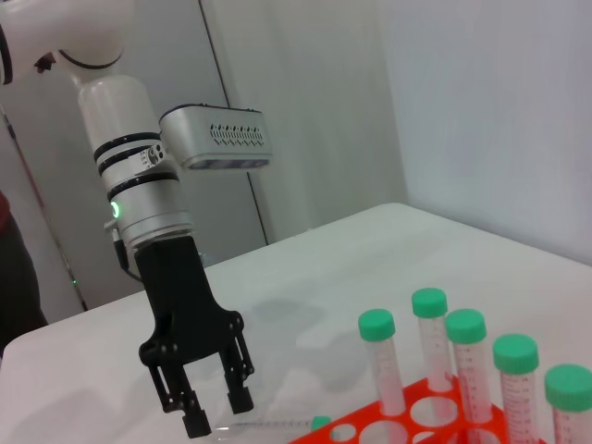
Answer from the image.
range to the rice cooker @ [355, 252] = Rice cooker not found.
